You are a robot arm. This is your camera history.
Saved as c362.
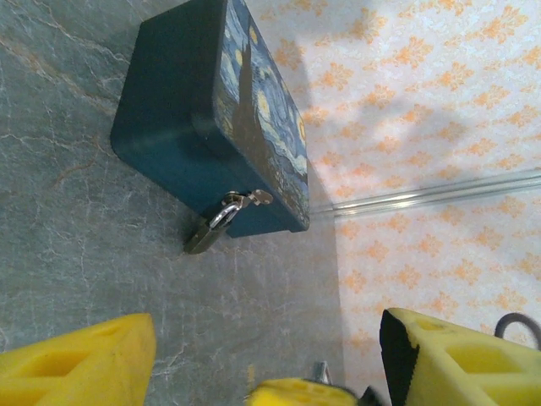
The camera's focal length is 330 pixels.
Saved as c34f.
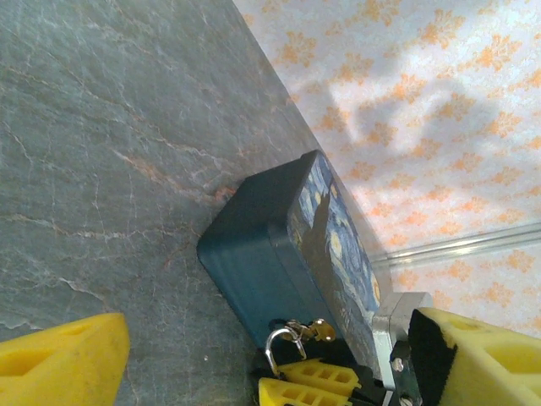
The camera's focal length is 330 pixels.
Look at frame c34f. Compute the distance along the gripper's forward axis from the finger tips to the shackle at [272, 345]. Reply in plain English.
Only counting the approach direction, the shackle at [272, 345] is forward of the fingertip plane by 11cm.

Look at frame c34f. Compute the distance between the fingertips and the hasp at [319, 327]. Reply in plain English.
The distance separating the hasp at [319, 327] from the fingertips is 15cm.

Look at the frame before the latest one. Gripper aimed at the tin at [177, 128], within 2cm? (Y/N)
N.

